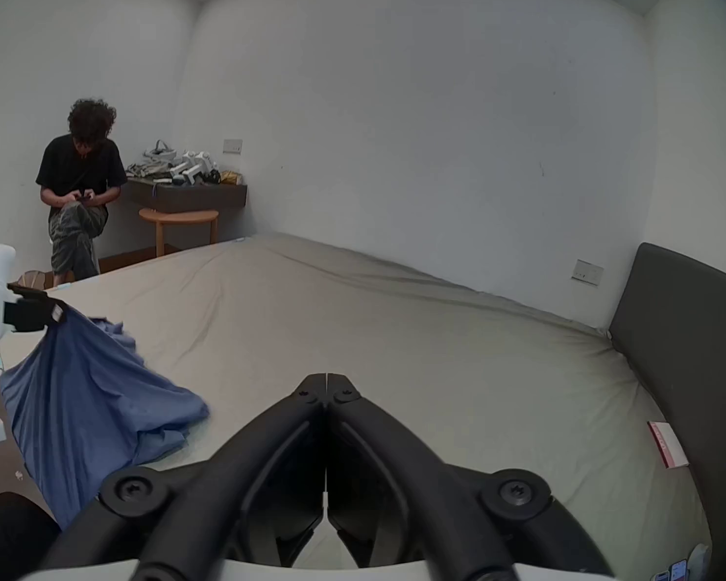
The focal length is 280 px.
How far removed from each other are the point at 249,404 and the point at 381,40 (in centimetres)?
164.3

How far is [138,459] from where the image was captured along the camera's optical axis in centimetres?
27.4

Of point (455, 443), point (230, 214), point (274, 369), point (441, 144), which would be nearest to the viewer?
point (455, 443)

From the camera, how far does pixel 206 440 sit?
0.368 m

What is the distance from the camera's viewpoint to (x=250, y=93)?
1356 mm

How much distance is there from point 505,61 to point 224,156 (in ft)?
5.877

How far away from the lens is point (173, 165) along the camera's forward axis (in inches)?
55.73

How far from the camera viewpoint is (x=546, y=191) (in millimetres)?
1073

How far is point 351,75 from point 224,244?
3.629ft

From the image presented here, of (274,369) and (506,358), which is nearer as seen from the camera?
(274,369)

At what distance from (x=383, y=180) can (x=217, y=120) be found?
1282 mm

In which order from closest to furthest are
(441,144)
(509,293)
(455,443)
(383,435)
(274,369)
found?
(383,435)
(455,443)
(274,369)
(441,144)
(509,293)

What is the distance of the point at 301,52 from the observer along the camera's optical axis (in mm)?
1178

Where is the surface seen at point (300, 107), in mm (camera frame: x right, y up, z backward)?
(-334, 1026, -1305)

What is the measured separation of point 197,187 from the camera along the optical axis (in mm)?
1227

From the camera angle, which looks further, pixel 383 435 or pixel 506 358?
pixel 506 358

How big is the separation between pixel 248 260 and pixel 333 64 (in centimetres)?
115.0

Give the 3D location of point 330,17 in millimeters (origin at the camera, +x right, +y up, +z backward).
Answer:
(-127, 1539, -1051)

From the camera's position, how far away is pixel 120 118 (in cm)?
116.3

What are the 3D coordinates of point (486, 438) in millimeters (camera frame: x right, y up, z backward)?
(264, -311, -502)

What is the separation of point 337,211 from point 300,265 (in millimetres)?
435

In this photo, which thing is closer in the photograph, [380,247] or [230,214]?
[380,247]

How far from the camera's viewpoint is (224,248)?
1.165m
